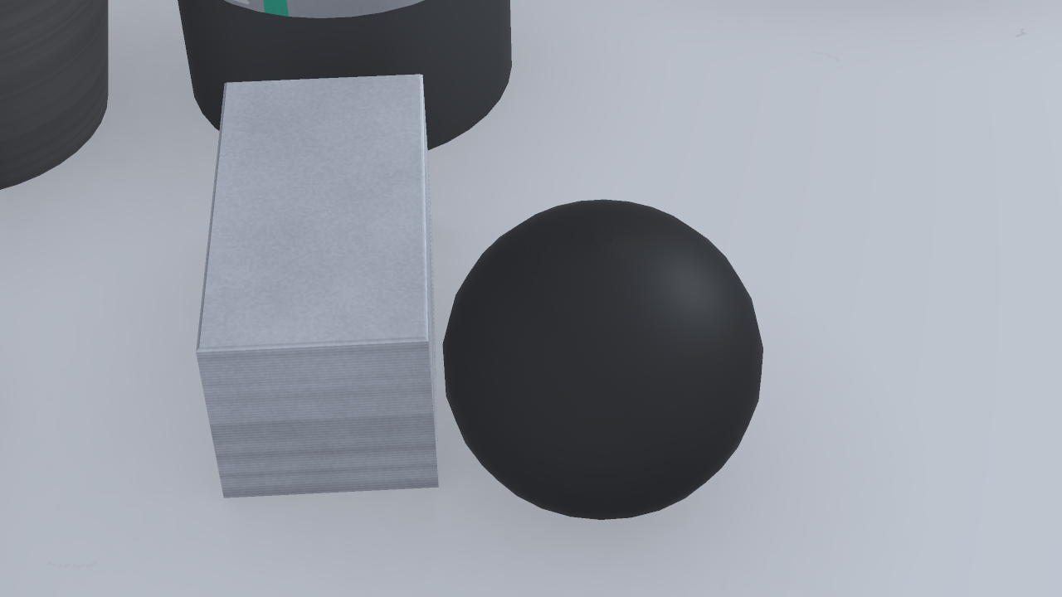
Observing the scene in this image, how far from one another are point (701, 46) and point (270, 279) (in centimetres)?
15.6

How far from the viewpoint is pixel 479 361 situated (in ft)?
1.03

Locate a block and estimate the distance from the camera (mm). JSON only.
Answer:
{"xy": [321, 289], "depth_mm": 332}

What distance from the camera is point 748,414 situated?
324 mm

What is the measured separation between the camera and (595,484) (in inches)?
12.37

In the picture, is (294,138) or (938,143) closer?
(294,138)

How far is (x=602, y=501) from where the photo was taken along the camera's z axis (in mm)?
318

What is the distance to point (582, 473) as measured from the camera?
31.3 centimetres

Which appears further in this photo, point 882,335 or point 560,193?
point 560,193

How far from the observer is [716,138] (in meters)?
0.42

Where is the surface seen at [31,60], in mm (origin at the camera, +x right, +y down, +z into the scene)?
(-105, -50, 393)

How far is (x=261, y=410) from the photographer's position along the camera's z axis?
13.09 inches

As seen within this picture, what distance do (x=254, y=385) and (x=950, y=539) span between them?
0.420 feet

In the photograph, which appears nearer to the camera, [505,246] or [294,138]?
[505,246]

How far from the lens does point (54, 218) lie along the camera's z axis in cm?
40.7

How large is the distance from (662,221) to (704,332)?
23mm

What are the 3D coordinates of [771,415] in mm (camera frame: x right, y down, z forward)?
(46, 23, 362)
